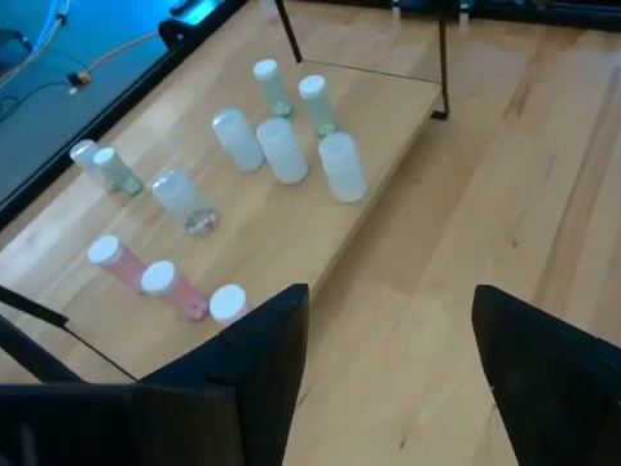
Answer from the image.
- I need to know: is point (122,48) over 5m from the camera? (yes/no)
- no
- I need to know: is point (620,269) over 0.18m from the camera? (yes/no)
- yes
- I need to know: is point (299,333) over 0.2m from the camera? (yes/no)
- no
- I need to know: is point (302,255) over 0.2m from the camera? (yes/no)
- yes
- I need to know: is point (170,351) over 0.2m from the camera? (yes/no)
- yes
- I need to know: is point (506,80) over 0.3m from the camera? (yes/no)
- yes
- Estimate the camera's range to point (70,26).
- 3.183m
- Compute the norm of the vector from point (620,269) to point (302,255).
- 0.274m
